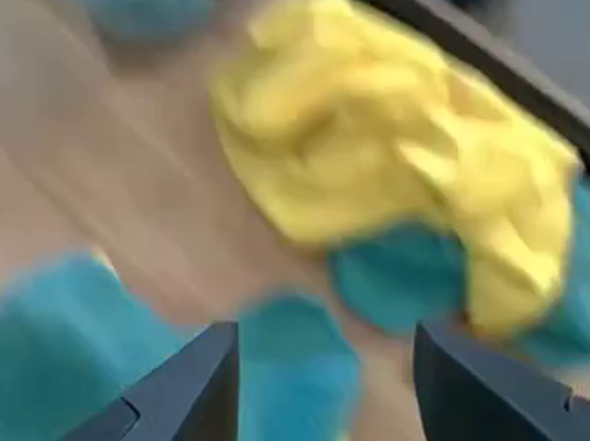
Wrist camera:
Measured along the approach axis, the fingertips are short of the teal microfiber towel @ (x=21, y=363) by 5.4 inches.
From the hand's current position, the yellow towel @ (x=374, y=136) is to the right.
The lateral offset of the teal microfiber towel @ (x=21, y=363) from the gripper fingertips is 5.0 inches left.
Looking down the gripper's axis, the fingertips are behind the yellow towel @ (x=374, y=136) by 9.6 inches.
